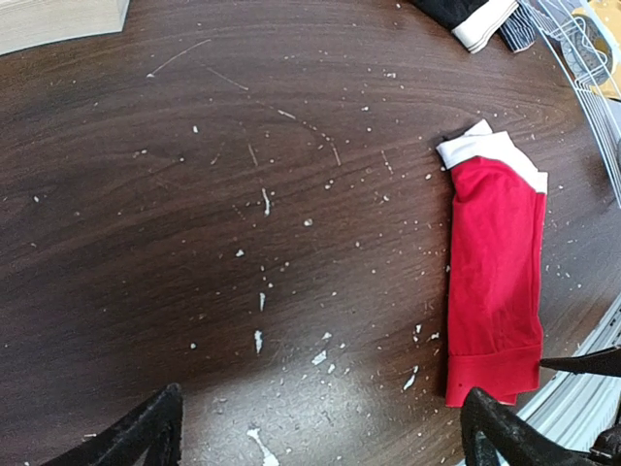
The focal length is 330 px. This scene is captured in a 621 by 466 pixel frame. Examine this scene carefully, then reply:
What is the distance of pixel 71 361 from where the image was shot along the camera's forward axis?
136mm

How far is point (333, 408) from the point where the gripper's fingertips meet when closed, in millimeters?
99

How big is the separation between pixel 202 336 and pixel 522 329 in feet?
0.731

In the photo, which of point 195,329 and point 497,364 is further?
point 497,364

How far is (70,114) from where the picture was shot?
0.510 ft

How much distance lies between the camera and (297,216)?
0.194 m

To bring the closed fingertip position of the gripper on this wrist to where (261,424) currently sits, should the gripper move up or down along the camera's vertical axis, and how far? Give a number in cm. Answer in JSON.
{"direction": "down", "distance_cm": 5.2}

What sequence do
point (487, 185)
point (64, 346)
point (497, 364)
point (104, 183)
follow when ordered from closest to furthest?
point (64, 346) → point (104, 183) → point (497, 364) → point (487, 185)

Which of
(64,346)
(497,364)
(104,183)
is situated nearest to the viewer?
(64,346)

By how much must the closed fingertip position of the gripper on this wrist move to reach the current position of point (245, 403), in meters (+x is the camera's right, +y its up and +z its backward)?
(-0.042, -0.038, -0.071)

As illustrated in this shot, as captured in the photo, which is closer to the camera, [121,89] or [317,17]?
[121,89]

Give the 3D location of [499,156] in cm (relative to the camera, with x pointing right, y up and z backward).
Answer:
(14.3, 6.8, -22.7)

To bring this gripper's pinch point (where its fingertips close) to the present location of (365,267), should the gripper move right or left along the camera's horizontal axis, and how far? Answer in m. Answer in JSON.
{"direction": "right", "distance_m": 0.028}

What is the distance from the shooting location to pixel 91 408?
134mm

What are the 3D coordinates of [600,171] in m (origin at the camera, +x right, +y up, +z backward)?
(0.439, 0.111, -0.372)

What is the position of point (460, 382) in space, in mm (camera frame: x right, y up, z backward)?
(96, -96, -195)

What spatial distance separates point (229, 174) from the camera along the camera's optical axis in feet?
0.607

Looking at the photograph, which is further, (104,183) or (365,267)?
(365,267)

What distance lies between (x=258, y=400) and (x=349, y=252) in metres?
0.104

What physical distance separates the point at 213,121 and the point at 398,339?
18.2 centimetres

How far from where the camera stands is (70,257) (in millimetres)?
146

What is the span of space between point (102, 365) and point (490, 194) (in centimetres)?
27.7

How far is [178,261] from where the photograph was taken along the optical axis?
0.167 meters

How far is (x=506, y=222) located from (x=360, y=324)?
133 mm

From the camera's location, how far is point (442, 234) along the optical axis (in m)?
0.229

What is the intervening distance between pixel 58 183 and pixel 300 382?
0.611 feet

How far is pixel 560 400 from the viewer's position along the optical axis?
26.1cm
